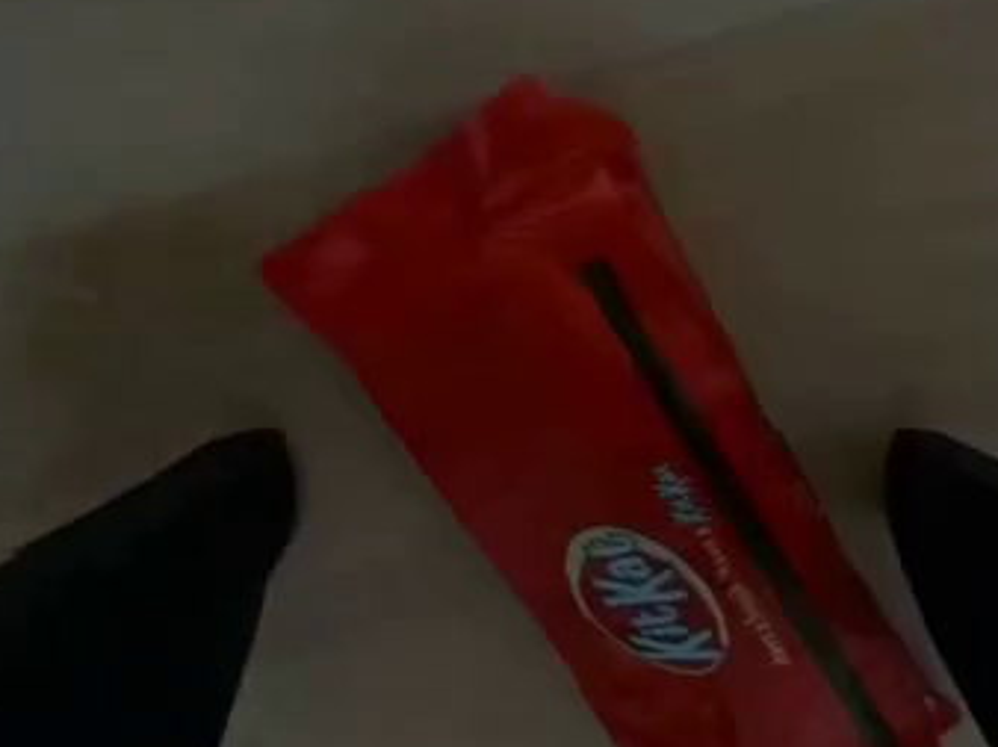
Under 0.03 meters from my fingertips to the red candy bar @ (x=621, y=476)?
yep
